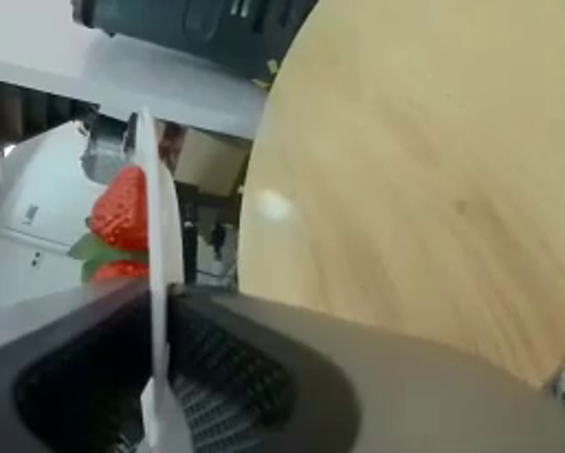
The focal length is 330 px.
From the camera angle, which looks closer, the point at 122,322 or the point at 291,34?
the point at 122,322

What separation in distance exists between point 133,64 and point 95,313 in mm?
1307

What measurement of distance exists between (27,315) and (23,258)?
3558 mm

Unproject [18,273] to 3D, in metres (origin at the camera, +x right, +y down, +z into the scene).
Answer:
(-2.413, 0.636, 2.614)

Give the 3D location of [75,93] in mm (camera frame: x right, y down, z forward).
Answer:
(-736, -457, 971)

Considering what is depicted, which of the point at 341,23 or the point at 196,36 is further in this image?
the point at 196,36

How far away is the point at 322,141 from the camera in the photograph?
44.7cm

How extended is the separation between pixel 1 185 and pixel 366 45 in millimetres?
3932

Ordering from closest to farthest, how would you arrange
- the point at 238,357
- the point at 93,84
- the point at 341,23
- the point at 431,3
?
the point at 238,357 < the point at 431,3 < the point at 341,23 < the point at 93,84

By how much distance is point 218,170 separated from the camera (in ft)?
4.300

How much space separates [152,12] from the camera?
910 mm

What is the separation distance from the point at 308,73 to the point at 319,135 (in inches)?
4.76

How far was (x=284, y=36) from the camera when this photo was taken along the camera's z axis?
109.8cm

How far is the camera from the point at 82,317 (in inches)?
3.02

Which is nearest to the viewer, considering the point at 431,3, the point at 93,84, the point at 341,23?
the point at 431,3

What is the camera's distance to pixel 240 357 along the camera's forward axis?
88 millimetres

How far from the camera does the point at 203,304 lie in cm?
10.1

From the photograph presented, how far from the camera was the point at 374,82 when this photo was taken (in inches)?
14.18

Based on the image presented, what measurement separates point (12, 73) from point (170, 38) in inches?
25.26

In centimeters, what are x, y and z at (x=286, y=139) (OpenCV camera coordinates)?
(1.1, -13.7, 54.0)

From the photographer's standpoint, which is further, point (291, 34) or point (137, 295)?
point (291, 34)

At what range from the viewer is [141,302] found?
9.9cm

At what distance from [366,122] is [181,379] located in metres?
0.334
